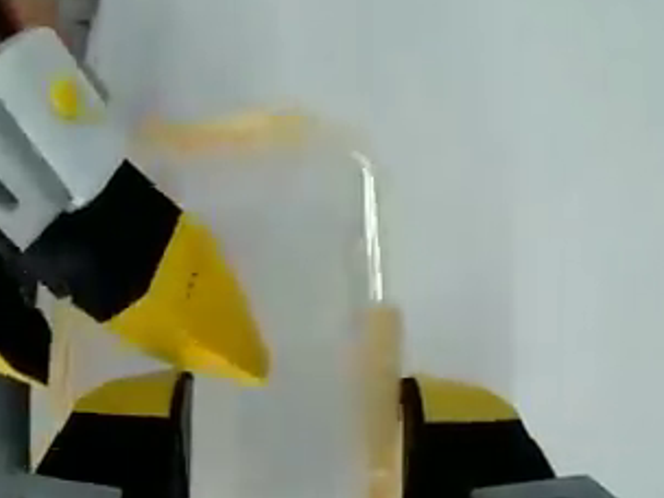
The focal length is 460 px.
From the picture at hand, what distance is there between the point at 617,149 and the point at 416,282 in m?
0.120

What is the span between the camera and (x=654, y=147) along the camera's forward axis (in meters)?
0.190

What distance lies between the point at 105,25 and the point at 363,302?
0.250 meters

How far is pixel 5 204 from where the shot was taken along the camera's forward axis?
0.208ft

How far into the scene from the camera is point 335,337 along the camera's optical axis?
200mm

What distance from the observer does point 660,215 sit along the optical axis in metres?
0.184

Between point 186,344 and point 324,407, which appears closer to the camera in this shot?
point 186,344

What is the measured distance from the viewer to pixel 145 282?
79mm

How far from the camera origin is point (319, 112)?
0.221m

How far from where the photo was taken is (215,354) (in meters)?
0.094

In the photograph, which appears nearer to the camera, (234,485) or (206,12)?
(234,485)

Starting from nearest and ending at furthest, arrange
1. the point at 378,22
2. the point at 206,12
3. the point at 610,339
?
the point at 610,339, the point at 378,22, the point at 206,12

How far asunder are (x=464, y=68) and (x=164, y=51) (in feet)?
0.572

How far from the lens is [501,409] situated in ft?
0.287

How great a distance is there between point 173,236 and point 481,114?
0.172 m

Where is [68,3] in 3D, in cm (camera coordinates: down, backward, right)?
(-18.1, -27.2, -19.9)

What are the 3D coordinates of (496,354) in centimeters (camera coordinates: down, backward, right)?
(4.7, -18.8, 7.1)

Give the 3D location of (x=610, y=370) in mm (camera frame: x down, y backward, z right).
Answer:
(59, -177, 125)

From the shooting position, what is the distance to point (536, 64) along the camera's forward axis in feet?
0.683

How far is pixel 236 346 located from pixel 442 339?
0.385ft

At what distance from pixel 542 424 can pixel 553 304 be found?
53 mm

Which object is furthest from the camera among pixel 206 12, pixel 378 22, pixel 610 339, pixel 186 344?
pixel 206 12

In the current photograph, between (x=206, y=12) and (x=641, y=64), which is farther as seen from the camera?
(x=206, y=12)
